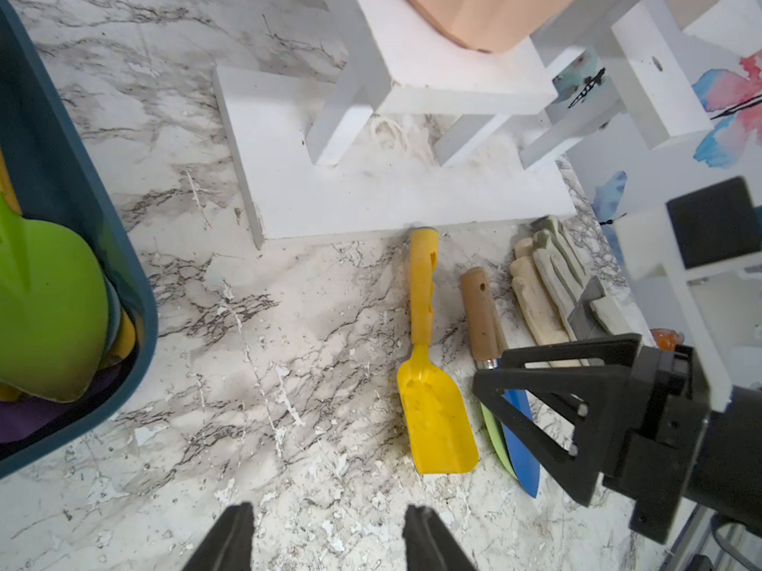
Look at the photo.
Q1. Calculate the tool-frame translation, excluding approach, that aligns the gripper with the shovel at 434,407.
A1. Right: 8.3 cm; down: 10.2 cm.

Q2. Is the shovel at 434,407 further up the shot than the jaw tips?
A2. Yes.

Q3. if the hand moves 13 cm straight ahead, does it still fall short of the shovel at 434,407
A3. Yes.

